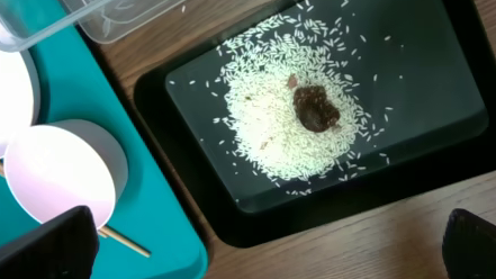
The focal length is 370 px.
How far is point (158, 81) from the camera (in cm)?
33.9
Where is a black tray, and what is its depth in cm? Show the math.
Pixel: (452, 138)
Edges: (170, 159), (485, 37)
Size in pixels = √((485 - 170)² + (159 - 37)²) = 338 px
True size ≈ 28.4 cm
Distance = focal length × true size / size in pixels = 370 × 28.4 / 338 = 31.1 cm
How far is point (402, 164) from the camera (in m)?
0.325
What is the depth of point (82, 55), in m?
0.358
